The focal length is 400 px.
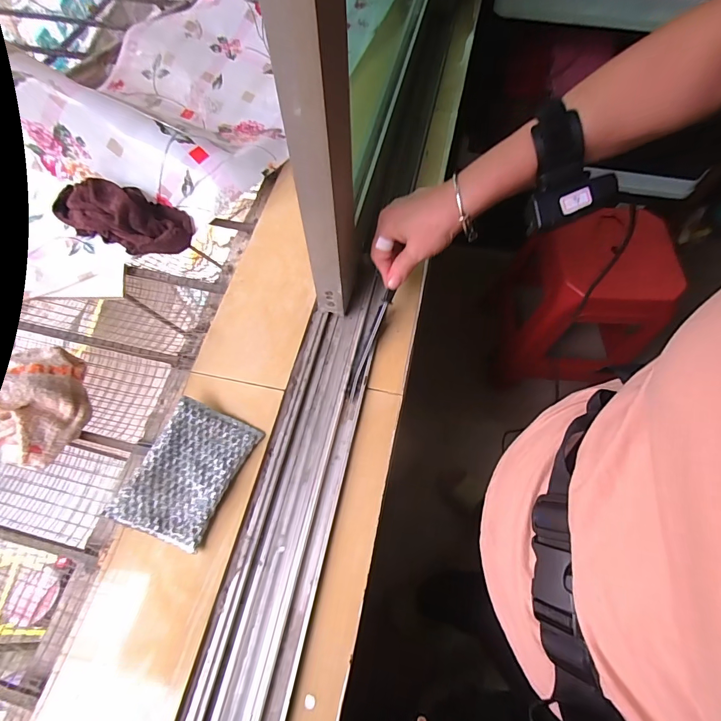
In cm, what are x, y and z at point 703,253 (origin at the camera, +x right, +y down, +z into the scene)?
(129.4, -40.5, 151.1)

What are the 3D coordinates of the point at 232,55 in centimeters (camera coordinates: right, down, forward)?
(-21.6, -51.4, 67.6)

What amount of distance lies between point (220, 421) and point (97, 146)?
403 millimetres

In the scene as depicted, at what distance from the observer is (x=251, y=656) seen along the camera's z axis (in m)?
0.349

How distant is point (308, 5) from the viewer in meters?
0.207

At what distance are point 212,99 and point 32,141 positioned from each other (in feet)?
0.861

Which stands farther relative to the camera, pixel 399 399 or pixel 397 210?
pixel 399 399

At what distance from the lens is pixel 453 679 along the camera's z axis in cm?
80.1

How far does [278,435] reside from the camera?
0.431 metres

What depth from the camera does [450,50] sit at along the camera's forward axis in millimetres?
775

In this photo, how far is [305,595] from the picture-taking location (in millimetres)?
369

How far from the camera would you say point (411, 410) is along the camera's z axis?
1.480 meters

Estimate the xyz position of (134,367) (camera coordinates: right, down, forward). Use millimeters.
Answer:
(-275, 8, 487)

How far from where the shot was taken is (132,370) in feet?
1.596

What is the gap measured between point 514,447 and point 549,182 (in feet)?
0.776

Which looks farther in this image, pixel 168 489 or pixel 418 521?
pixel 418 521

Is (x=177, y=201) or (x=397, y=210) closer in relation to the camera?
(x=397, y=210)

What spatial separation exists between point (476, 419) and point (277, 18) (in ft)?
4.551

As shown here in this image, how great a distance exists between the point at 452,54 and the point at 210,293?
0.663 meters

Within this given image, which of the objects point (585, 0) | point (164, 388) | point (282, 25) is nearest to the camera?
point (282, 25)

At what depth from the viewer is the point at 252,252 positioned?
1.755 feet

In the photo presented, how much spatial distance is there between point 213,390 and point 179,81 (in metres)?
0.569

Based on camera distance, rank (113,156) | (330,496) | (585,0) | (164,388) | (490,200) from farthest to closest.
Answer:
(585,0), (113,156), (164,388), (330,496), (490,200)
